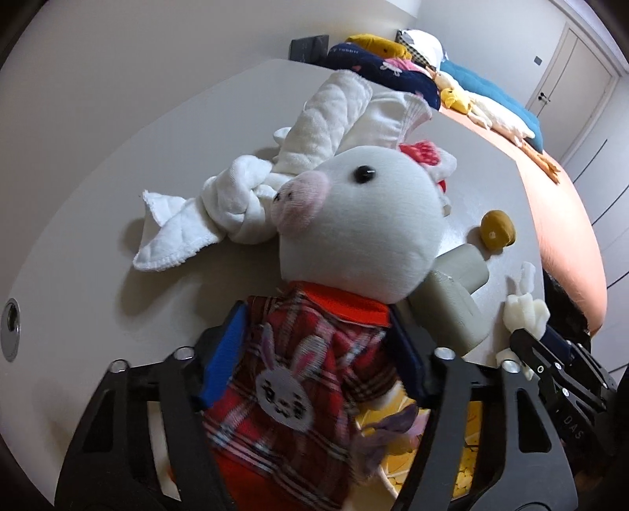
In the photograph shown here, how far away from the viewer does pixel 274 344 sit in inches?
3.51

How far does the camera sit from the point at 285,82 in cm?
29.5

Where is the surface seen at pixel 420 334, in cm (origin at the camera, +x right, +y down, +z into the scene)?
(4.0, 3.2, 8.3)

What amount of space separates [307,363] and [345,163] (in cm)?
8.3

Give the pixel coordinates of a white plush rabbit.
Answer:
(354, 220)

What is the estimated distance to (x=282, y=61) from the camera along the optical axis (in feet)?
1.16

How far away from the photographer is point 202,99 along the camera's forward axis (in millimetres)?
250

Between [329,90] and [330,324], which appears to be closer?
[330,324]

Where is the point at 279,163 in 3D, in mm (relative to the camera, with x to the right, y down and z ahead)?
(-22, -51, 136)

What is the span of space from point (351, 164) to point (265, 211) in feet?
0.16

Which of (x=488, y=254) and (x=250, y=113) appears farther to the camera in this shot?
(x=250, y=113)

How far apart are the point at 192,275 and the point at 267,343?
0.254ft

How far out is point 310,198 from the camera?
93 millimetres

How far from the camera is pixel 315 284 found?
3.80 inches

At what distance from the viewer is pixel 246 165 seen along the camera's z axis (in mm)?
120

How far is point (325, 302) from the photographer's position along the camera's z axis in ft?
0.29

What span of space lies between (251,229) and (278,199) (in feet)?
0.09

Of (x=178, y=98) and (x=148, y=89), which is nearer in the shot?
(x=148, y=89)
